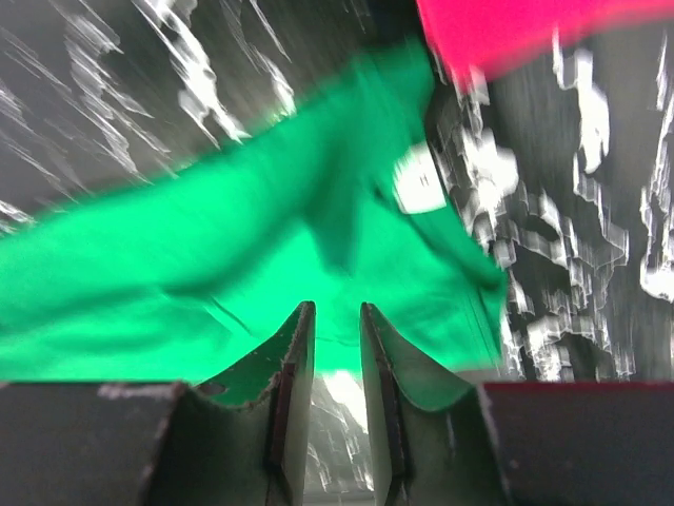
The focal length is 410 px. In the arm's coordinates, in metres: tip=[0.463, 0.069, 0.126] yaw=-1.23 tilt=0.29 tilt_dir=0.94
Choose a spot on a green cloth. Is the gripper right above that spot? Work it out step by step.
Green cloth: pixel (160, 279)
Where the gripper would land: (369, 182)
Offset right in the picture ~ -0.158 m
Offset up in the picture ~ -0.093 m
Picture right, in the arm's axes = (cos(yaw), sin(yaw)) = (cos(-1.23), sin(-1.23)) = (0.334, -0.942)
Picture up, in the arm's axes = (-sin(yaw), cos(yaw)) = (0.942, 0.334)
Move = offset right * picture right + offset up * picture up = -0.158 * (0.334, -0.942) + (-0.093) * (0.942, 0.334) = (-0.140, 0.118) m
Target = tip + move = (0.463, 0.069) + (-0.140, 0.118) = (0.323, 0.187) m
Distance to move = sqrt((-0.140)**2 + 0.118**2) = 0.183 m
Lined up (within 0.02 m)? 0.183 >= 0.02, so no
